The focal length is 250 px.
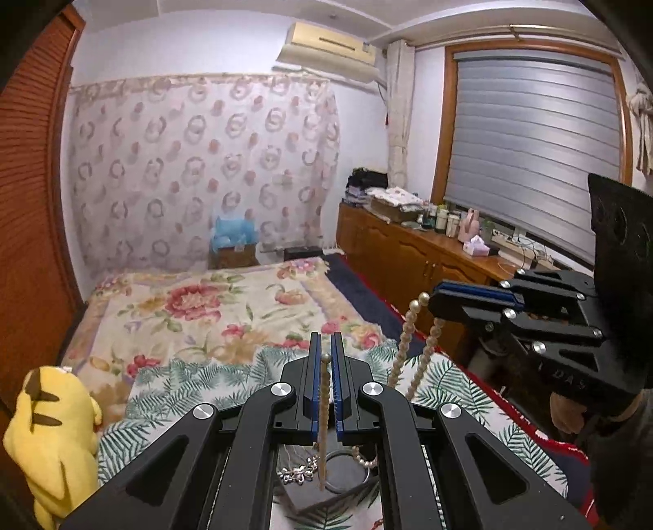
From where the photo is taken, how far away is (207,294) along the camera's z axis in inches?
43.35

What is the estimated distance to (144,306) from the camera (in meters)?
0.913

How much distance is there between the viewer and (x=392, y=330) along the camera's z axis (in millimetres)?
1021

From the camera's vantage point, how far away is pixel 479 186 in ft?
4.995

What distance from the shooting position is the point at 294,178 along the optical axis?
1.982 meters

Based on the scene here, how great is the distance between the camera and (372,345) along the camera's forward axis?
909mm

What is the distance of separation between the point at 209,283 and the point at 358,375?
1.247m

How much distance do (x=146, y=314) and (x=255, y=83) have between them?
1788 mm

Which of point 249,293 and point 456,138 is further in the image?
point 456,138

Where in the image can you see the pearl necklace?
[412,351]

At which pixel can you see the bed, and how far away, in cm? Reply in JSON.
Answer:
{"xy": [204, 310], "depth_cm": 99.9}

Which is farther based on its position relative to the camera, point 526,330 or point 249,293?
point 249,293

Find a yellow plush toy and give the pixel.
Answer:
[53,432]

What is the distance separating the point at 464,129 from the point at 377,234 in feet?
3.788

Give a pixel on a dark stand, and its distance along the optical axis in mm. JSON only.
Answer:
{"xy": [327, 485], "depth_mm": 240}

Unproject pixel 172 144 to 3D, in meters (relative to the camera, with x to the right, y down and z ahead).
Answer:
(-1.136, -0.985, 1.405)

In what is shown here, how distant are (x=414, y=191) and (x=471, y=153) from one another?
630 millimetres

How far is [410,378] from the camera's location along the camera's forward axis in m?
0.432

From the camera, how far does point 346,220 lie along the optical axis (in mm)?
2257

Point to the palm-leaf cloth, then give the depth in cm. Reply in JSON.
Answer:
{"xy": [192, 379], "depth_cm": 61.7}

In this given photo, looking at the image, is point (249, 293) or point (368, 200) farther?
point (368, 200)

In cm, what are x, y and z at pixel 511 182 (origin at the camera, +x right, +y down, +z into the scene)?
(126.6, -64.7, 128.1)
